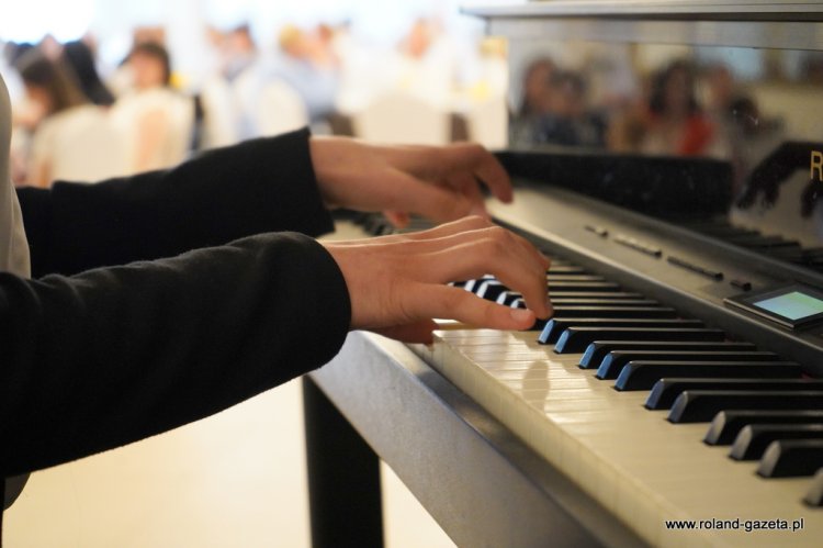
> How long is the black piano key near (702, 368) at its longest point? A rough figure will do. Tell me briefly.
Around 9 cm long.
